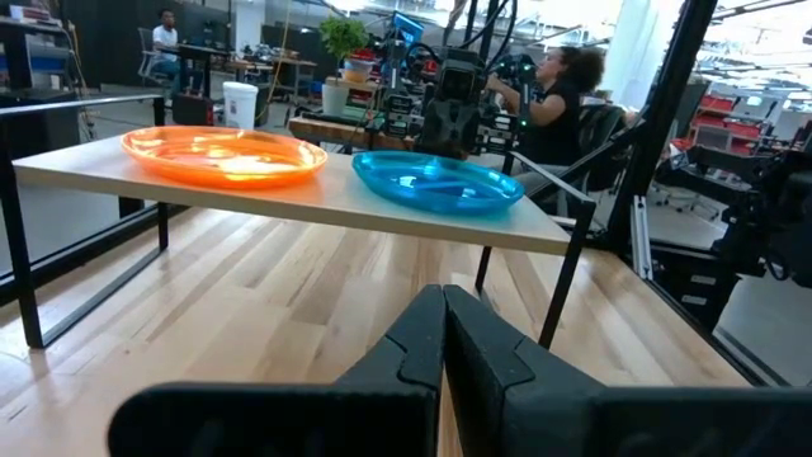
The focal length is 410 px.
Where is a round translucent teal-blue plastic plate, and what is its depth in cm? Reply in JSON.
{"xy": [463, 179], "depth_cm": 39.4}
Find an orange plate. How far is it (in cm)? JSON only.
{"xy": [246, 150], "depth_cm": 40.6}
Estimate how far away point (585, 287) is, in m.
0.61
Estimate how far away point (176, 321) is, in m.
0.39
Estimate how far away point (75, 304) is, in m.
0.39
